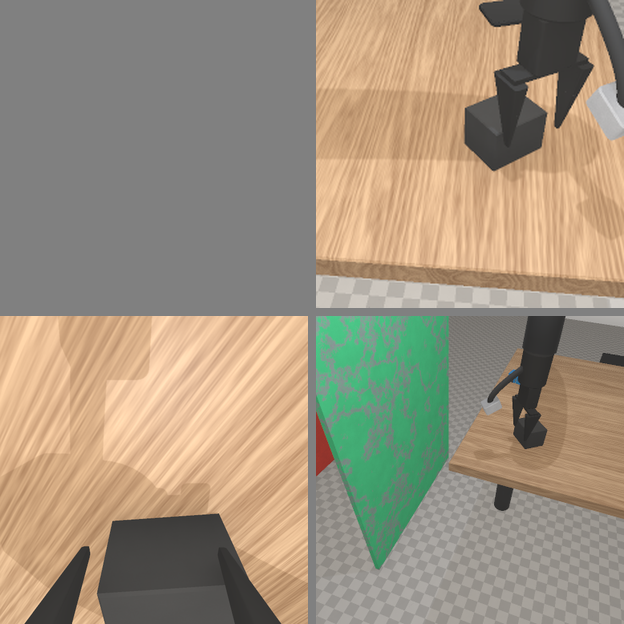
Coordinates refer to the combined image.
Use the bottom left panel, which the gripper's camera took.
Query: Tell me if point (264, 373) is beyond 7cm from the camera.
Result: Yes.
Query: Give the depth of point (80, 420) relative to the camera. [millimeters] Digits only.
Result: 122
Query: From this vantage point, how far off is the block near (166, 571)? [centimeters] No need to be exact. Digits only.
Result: 11
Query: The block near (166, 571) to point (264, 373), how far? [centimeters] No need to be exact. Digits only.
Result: 11
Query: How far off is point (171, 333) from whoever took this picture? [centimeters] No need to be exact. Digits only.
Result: 11
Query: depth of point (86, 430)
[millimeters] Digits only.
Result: 124
